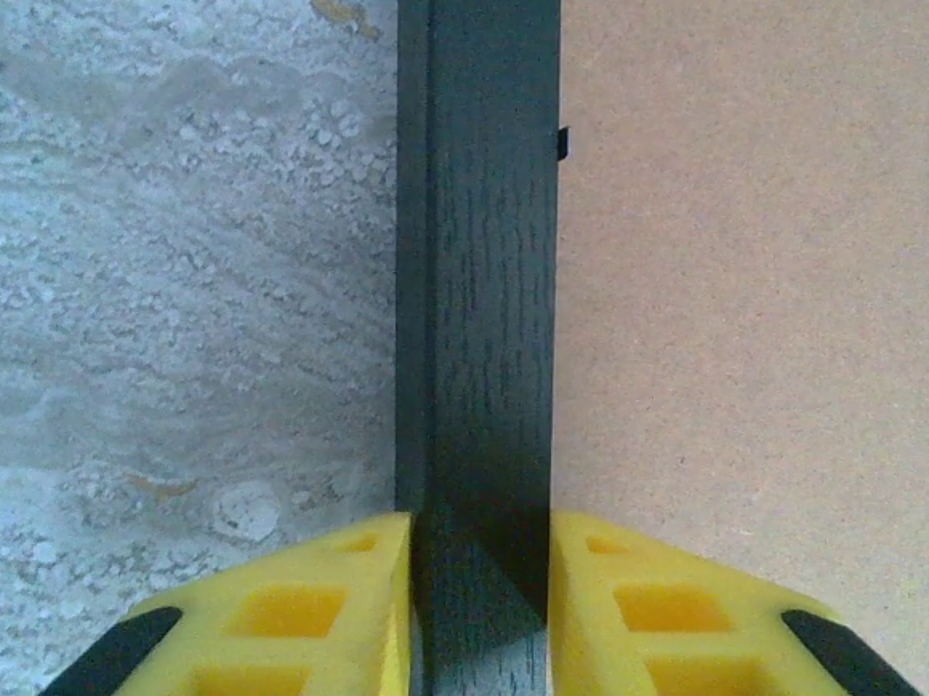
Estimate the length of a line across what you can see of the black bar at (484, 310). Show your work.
True size ≈ 2.4 cm
Opposite edges: (398, 310), (553, 311)
Apparent size = √((553 − 398)² + (311 − 310)²) = 155 px
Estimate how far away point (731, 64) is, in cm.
12.1
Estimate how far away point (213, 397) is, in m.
0.099
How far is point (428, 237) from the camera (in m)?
0.086
